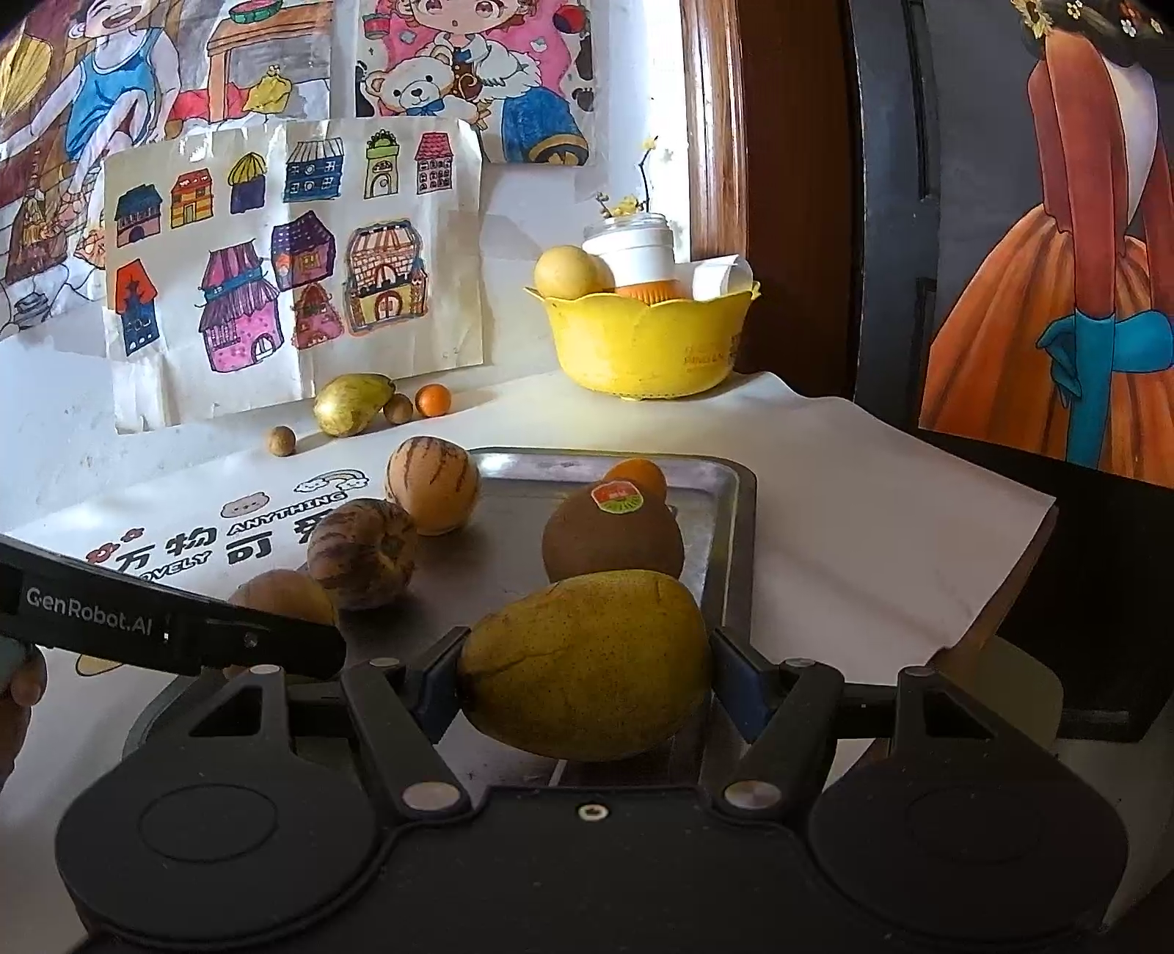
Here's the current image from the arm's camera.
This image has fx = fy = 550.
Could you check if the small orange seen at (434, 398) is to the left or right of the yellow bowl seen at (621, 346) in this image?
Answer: Left
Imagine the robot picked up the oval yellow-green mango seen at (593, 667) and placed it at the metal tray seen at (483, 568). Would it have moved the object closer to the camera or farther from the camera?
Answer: Farther
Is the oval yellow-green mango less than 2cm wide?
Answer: No
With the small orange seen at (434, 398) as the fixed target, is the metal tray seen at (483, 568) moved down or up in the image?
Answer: Up
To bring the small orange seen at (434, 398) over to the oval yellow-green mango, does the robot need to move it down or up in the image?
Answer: Down
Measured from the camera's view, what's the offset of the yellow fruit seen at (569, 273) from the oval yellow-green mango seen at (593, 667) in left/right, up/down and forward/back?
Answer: 1.9cm to the left / 22.2cm up / 30.6cm forward
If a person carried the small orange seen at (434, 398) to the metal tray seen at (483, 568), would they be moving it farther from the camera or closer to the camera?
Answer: Closer
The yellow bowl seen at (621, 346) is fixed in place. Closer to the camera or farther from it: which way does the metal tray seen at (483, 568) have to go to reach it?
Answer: Farther
